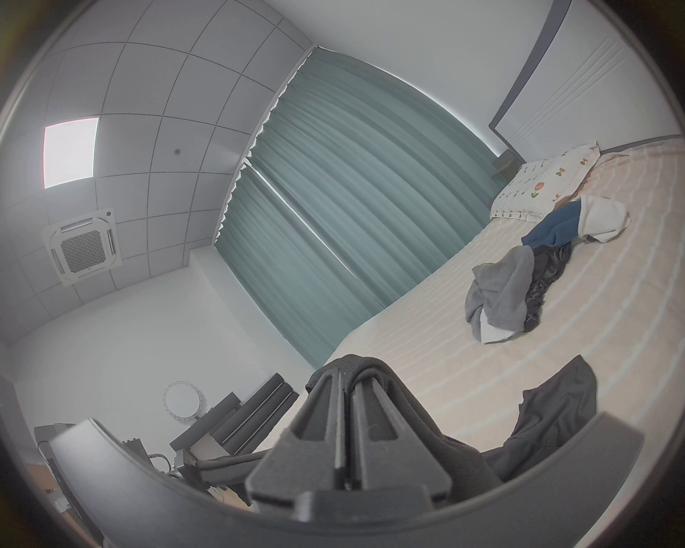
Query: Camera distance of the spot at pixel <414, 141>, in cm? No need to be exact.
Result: 129 centimeters
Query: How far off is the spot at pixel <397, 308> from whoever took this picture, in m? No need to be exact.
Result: 1.26 meters
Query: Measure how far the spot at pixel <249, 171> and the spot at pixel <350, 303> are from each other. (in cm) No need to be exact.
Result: 212 centimeters
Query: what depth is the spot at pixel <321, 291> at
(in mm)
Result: 2150 millimeters
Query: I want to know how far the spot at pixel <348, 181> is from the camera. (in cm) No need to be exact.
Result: 163 centimeters
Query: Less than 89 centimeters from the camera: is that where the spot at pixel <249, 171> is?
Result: No
